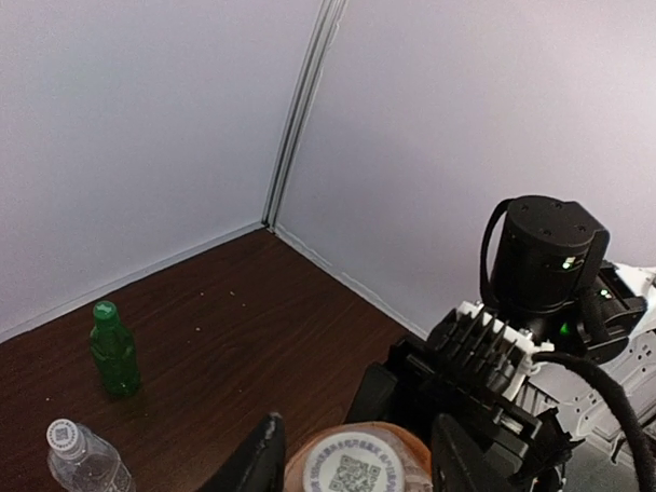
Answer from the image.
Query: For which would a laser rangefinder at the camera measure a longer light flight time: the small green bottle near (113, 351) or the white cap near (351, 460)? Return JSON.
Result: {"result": "the small green bottle"}
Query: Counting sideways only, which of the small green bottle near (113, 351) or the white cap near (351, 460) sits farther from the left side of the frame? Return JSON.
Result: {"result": "the white cap"}
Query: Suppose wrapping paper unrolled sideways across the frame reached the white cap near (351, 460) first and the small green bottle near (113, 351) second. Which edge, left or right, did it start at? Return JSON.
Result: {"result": "right"}
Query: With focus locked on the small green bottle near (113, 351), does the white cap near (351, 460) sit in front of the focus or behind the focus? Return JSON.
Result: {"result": "in front of the focus"}
